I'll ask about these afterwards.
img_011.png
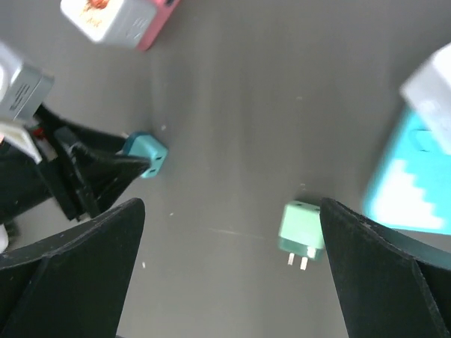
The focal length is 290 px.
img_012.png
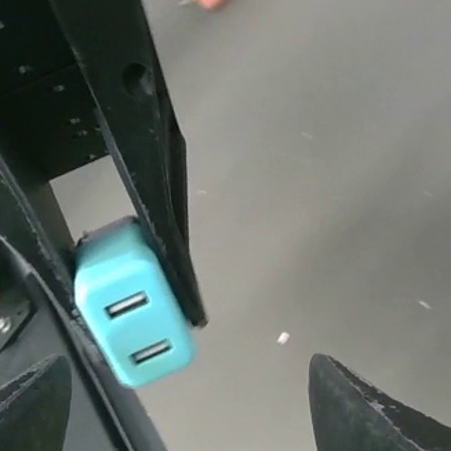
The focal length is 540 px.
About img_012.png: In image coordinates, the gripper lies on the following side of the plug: right.
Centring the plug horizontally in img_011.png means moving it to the left.
